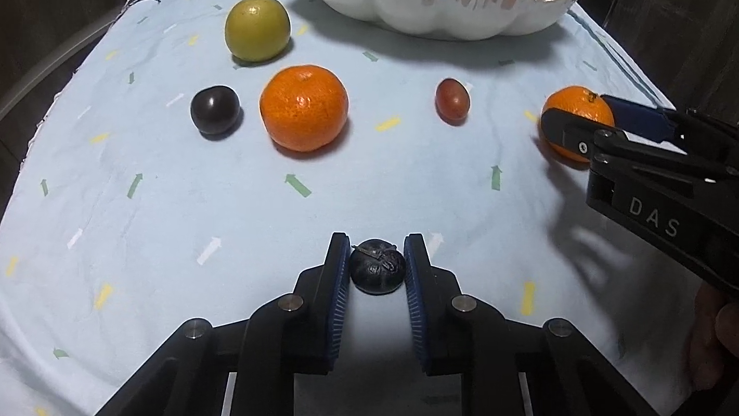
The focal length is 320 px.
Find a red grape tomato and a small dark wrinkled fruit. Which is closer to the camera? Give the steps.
Red grape tomato: at (452, 101), depth ≈ 17.2 cm
Small dark wrinkled fruit: at (377, 273), depth ≈ 11.1 cm
Comparison: 11.1 < 17.2
Closer to the camera: small dark wrinkled fruit
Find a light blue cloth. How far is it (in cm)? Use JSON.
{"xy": [171, 225], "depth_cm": 13.0}
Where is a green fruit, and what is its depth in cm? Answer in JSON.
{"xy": [257, 28], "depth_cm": 18.7}
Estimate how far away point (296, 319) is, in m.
0.07
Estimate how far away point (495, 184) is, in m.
0.15
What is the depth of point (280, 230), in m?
0.13
